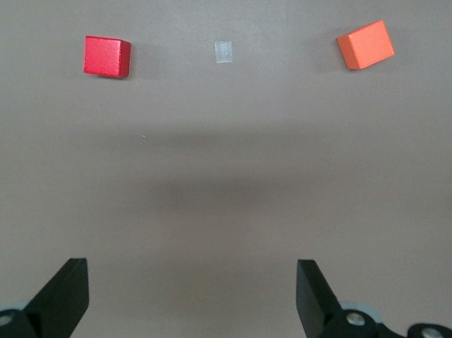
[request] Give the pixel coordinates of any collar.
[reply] I can't find the collar in this picture.
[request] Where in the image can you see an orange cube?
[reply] [366, 45]
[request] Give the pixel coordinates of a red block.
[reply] [108, 56]
